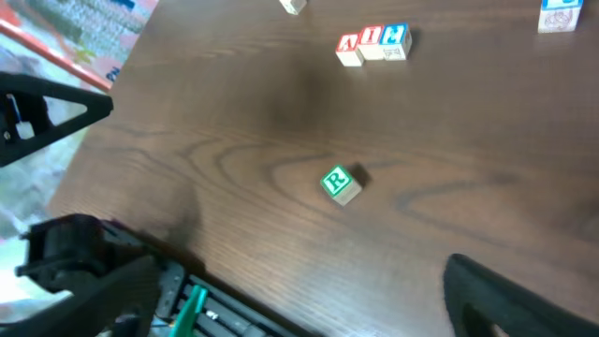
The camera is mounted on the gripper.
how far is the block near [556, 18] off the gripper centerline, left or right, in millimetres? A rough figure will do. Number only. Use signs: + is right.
250

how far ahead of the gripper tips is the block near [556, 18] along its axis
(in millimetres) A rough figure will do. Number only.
256

